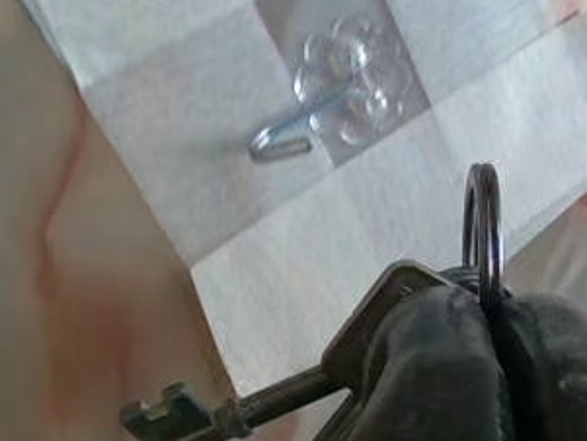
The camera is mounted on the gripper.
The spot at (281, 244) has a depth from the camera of 6 inches.
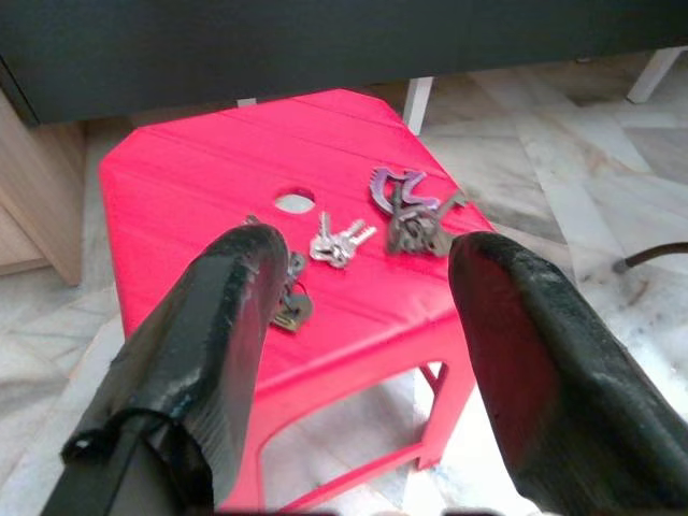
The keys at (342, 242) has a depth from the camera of 12 inches.
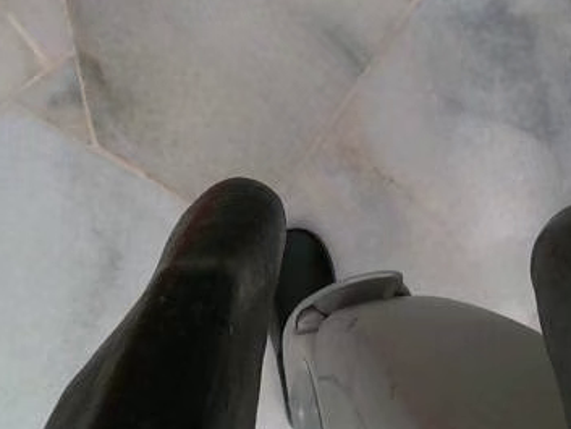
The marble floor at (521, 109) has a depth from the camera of 25 inches.
